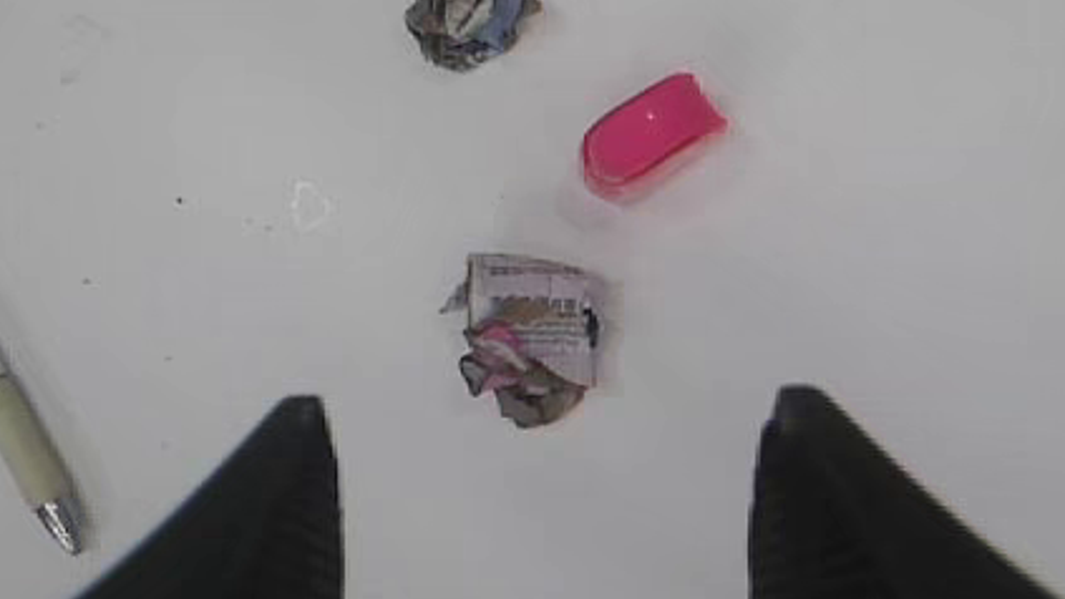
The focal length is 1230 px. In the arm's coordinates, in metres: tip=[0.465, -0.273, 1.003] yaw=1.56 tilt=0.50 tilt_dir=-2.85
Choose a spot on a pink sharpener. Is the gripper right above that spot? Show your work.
Pink sharpener: pixel (650, 132)
Where the gripper would land: (651, 301)
Error right in the image ≈ 0.002 m
Error up in the image ≈ 0.045 m
Image right, in the arm's axes = (cos(yaw), sin(yaw)) = (cos(1.56), sin(1.56)) = (0.011, 1.000)
Image up, in the arm's axes = (-sin(yaw), cos(yaw)) = (-1.000, 0.011)
Move = error right × image right + error up × image up = 0.002 × (0.011, 1.000) + 0.045 × (-1.000, 0.011) = (-0.045, 0.002) m
Goal = tip + move = (0.465, -0.273) + (-0.045, 0.002) = (0.420, -0.271) m
Distance to move = √((-0.045)² + 0.002²) = 0.045 m
Lined up (within 0.02 m)? 0.045 ≥ 0.02, so no
